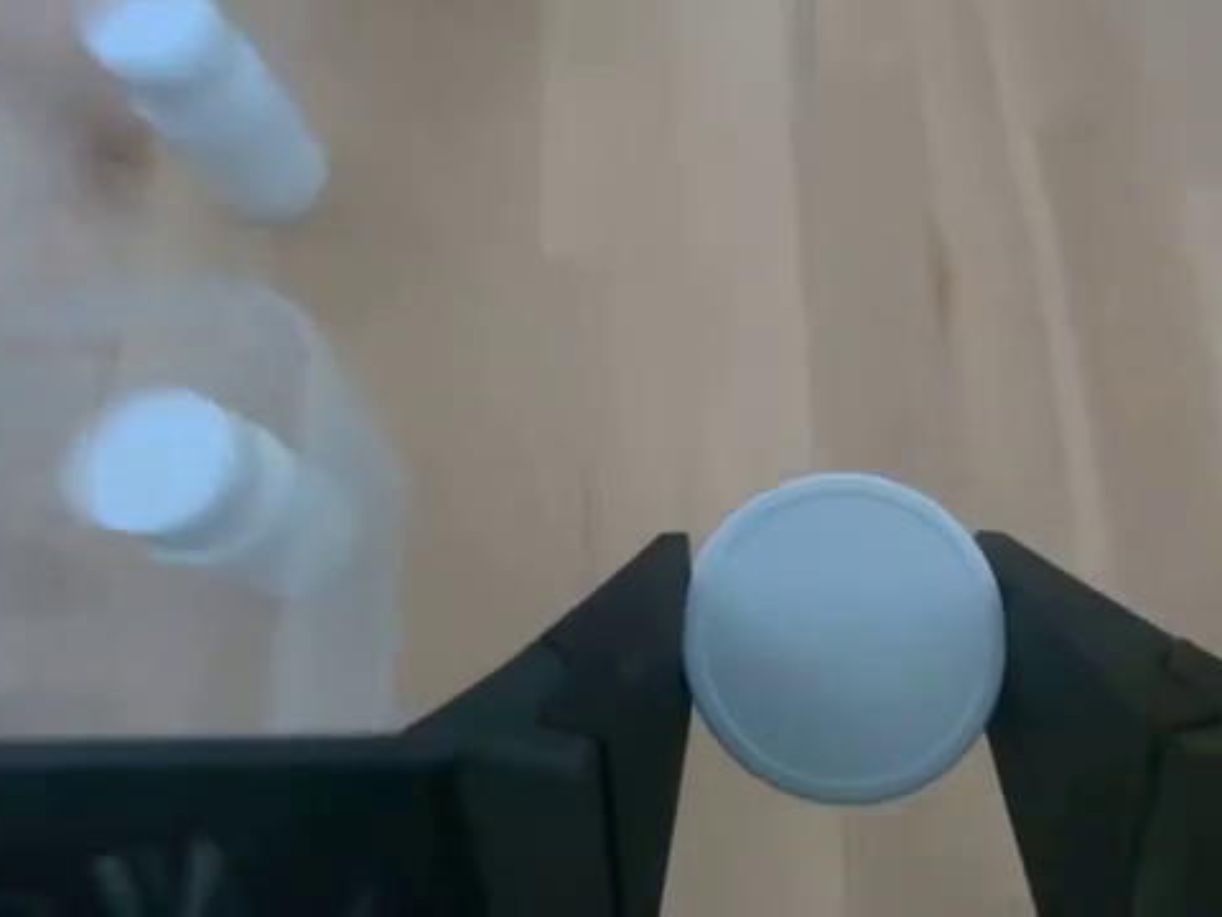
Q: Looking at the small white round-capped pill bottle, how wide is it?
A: 1.3in
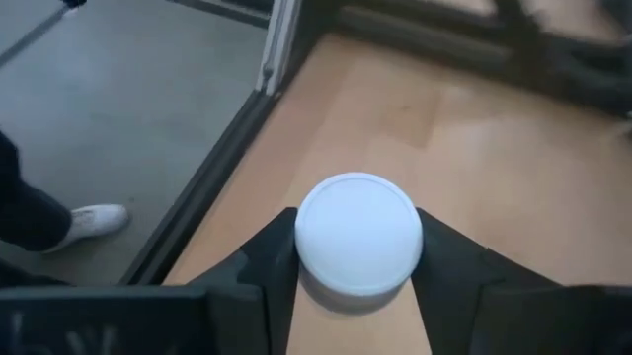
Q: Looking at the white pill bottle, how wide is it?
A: 1.3in
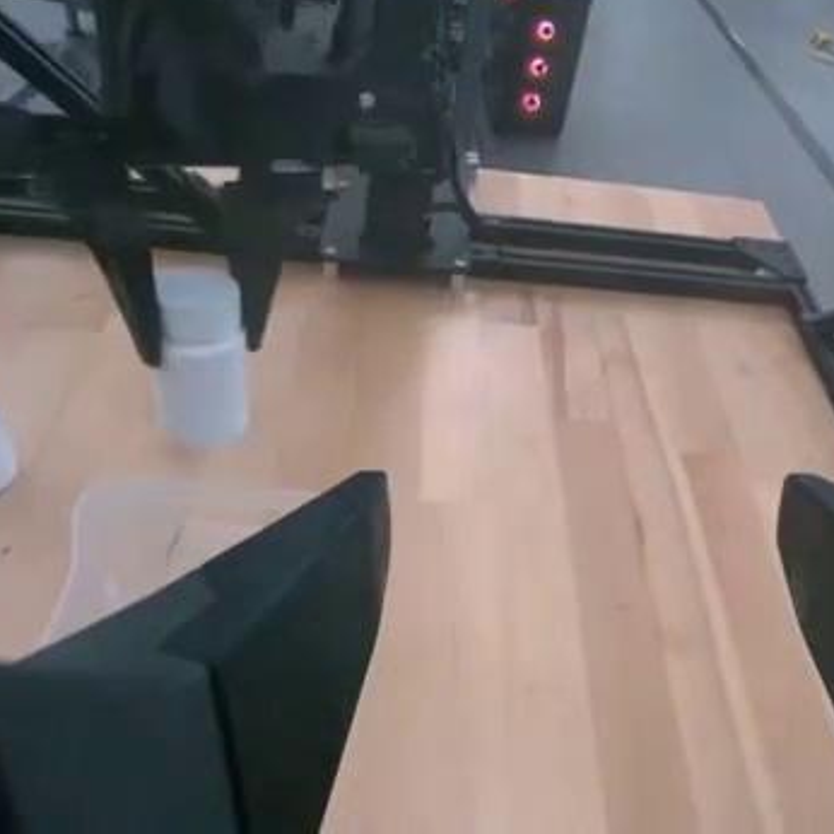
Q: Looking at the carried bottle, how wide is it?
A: 1.4in
